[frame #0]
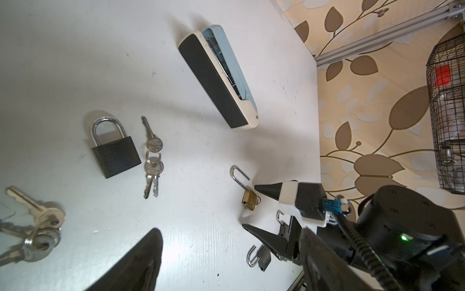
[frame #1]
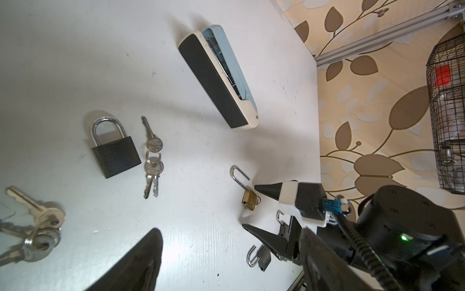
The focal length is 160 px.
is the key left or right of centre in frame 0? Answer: left
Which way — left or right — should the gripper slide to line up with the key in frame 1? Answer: left
